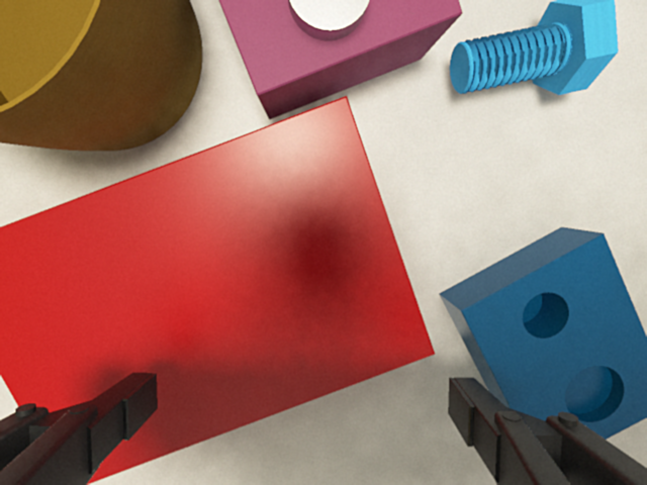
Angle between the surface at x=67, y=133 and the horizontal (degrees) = 89
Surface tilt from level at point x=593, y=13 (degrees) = 0
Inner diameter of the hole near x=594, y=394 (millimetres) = 27
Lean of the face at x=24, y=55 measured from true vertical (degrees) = 90
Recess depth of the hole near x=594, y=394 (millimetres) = 6
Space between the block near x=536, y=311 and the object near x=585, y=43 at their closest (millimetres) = 59
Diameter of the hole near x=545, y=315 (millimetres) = 20
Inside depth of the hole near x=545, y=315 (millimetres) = 18
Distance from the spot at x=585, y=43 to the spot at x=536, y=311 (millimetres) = 112
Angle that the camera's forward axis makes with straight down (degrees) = 9
